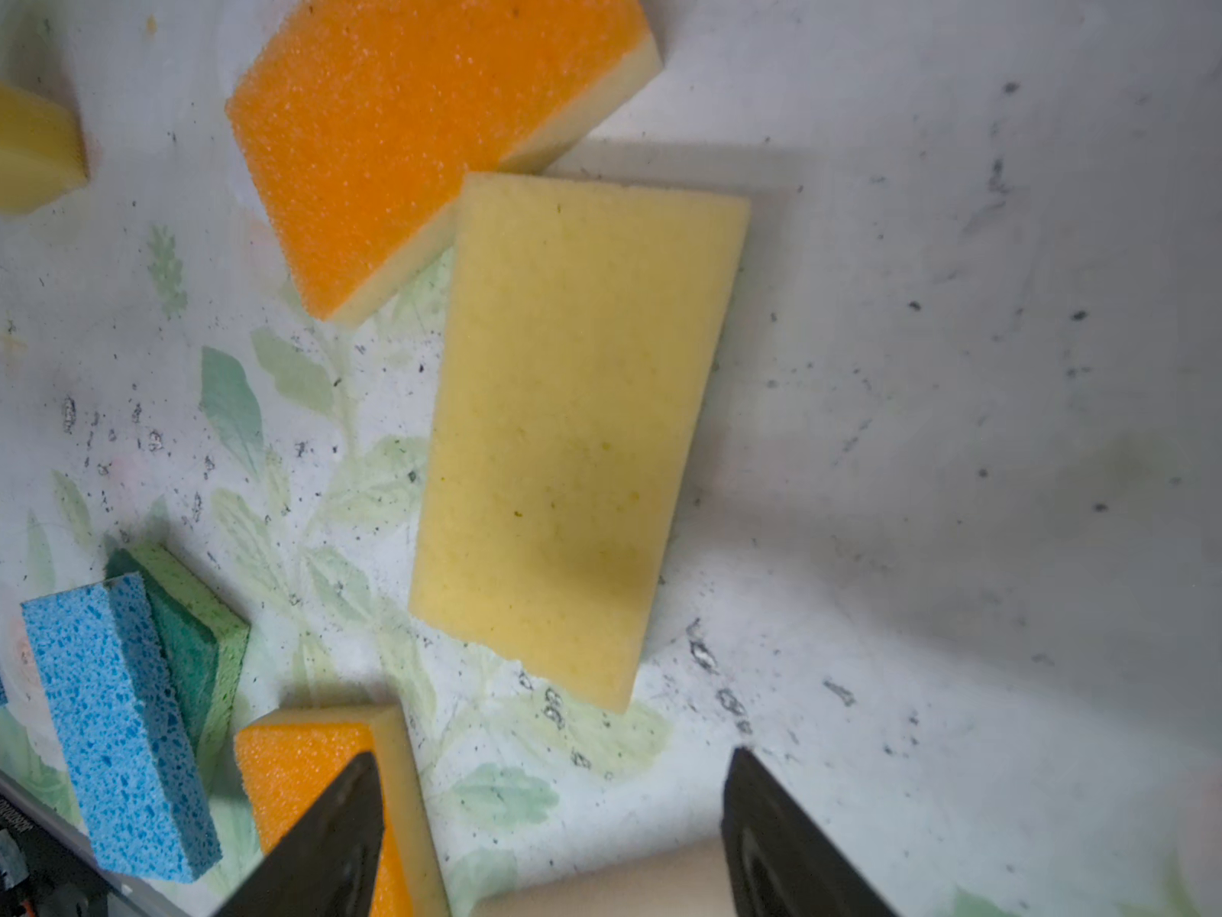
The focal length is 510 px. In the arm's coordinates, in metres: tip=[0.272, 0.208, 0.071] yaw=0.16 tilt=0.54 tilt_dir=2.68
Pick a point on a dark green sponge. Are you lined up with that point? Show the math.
Dark green sponge: pixel (202, 632)
Going straight down, the gripper lands at: (616, 673)
Error right in the image ≈ -0.171 m
Error up in the image ≈ -0.021 m, after correcting for the viewing angle (in raw pixels, the point is above the landing spot)
Image right, in the arm's axes = (cos(yaw), sin(yaw)) = (cos(0.16), sin(0.16)) = (0.987, 0.159)
Image up, in the arm's axes = (-sin(yaw), cos(yaw)) = (-0.159, 0.987)
Move = error right × image right + error up × image up = -0.171 × (0.987, 0.159) + (-0.021) × (-0.159, 0.987) = (-0.165, -0.048) m
New position = tip + move = (0.272, 0.208) + (-0.165, -0.048) = (0.107, 0.160) m
Distance to move = √((-0.165)² + (-0.048)²) = 0.172 m
Lined up (within 0.02 m)? 0.172 ≥ 0.02, so no
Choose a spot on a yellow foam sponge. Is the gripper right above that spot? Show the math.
Yellow foam sponge: pixel (593, 272)
Going straight down, the gripper lands at: (616, 673)
Error right in the image ≈ -0.007 m
Error up in the image ≈ 0.091 m
Image right, in the arm's axes = (cos(yaw), sin(yaw)) = (cos(0.16), sin(0.16)) = (0.987, 0.159)
Image up, in the arm's axes = (-sin(yaw), cos(yaw)) = (-0.159, 0.987)
Move = error right × image right + error up × image up = -0.007 × (0.987, 0.159) + 0.091 × (-0.159, 0.987) = (-0.021, 0.089) m
New position = tip + move = (0.272, 0.208) + (-0.021, 0.089) = (0.251, 0.297) m
Distance to move = √((-0.021)² + 0.089²) = 0.091 m
Lined up (within 0.02 m)? 0.091 ≥ 0.02, so no
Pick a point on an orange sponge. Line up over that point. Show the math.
Orange sponge: pixel (390, 97)
Going straight down, the gripper lands at: (616, 673)
Error right in the image ≈ -0.065 m
Error up in the image ≈ 0.138 m
Image right, in the arm's axes = (cos(yaw), sin(yaw)) = (cos(0.16), sin(0.16)) = (0.987, 0.159)
Image up, in the arm's axes = (-sin(yaw), cos(yaw)) = (-0.159, 0.987)
Move = error right × image right + error up × image up = -0.065 × (0.987, 0.159) + 0.138 × (-0.159, 0.987) = (-0.086, 0.126) m
New position = tip + move = (0.272, 0.208) + (-0.086, 0.126) = (0.186, 0.334) m
Distance to move = √((-0.086)² + 0.126²) = 0.153 m
Lined up to begin with (within 0.02 m)? 0.153 ≥ 0.02, so no
